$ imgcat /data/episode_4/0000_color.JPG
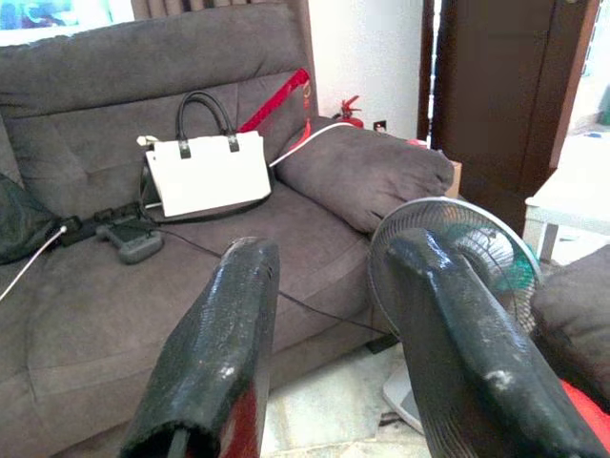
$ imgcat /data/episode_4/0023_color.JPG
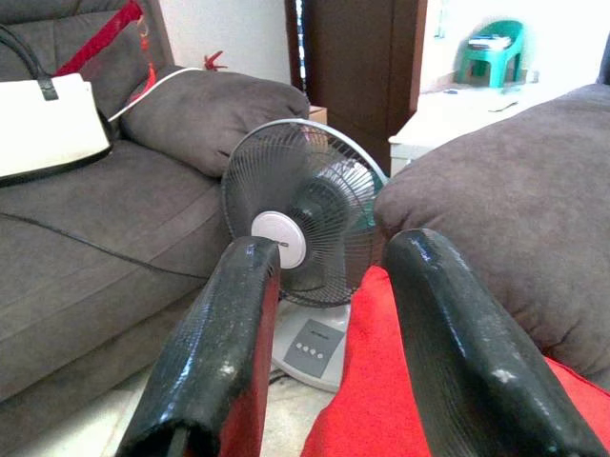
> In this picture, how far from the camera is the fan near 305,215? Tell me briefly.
Estimated at 23.9 inches.
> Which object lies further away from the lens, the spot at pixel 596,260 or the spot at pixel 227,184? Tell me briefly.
It's the spot at pixel 227,184.
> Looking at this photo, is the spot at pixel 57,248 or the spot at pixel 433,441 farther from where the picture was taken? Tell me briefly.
That would be the spot at pixel 57,248.
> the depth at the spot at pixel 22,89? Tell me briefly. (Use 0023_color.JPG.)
Estimated at 30.2 inches.
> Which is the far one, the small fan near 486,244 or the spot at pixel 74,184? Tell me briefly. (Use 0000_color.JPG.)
That would be the spot at pixel 74,184.
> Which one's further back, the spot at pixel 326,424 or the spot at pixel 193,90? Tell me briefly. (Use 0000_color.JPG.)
The spot at pixel 193,90 is deeper.
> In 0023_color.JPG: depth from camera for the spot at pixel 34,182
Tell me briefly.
The depth is 27.9 inches.
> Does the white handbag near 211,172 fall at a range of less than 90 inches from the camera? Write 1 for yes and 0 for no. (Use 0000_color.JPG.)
1
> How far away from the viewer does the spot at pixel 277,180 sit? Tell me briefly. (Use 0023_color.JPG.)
The spot at pixel 277,180 sits about 24.0 inches away.
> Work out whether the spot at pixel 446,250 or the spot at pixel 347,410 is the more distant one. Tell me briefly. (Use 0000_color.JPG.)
Farther: the spot at pixel 347,410
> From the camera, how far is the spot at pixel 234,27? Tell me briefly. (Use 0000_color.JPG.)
I'd say 42.8 inches.
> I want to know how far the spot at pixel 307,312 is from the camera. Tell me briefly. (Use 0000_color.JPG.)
Depth: 31.7 inches.
